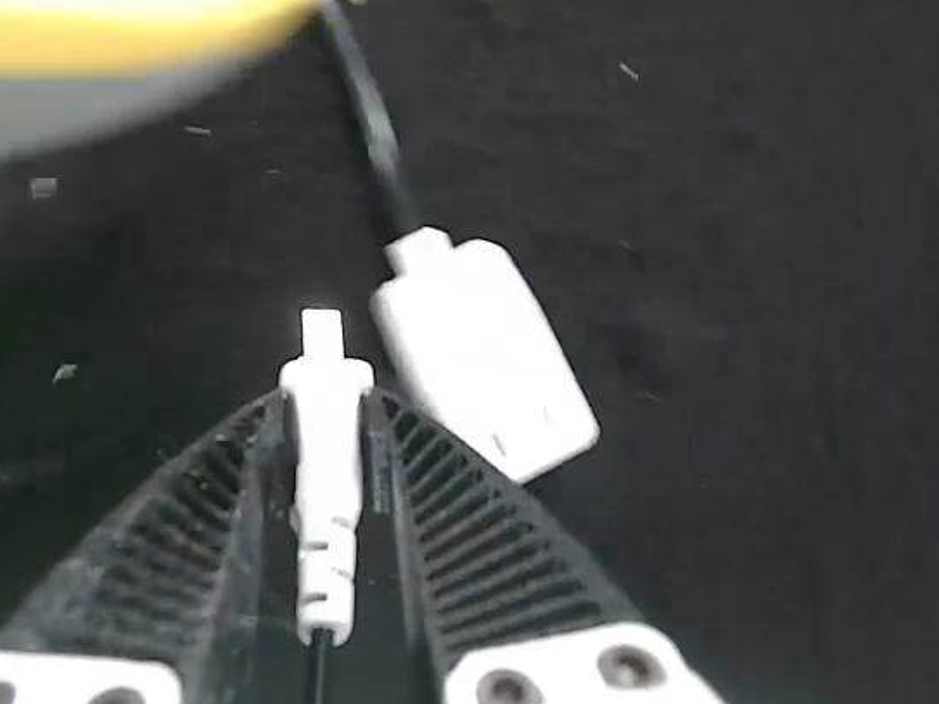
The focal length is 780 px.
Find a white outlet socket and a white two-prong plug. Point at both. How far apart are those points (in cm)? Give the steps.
White outlet socket: at (483, 355), depth ≈ 16.0 cm
White two-prong plug: at (322, 488), depth ≈ 11.6 cm
Offset across the image ≈ 3.4 cm
Depth offset = 16.0 - 11.6 = 4.4 cm
Straight-line distance = sqrt(offset across the image^2 + depth offset^2) = sqrt(3.4^2 + 4.4^2) = 5.6 cm
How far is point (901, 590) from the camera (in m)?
0.190
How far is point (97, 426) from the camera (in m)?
0.164
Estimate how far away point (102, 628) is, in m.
0.080
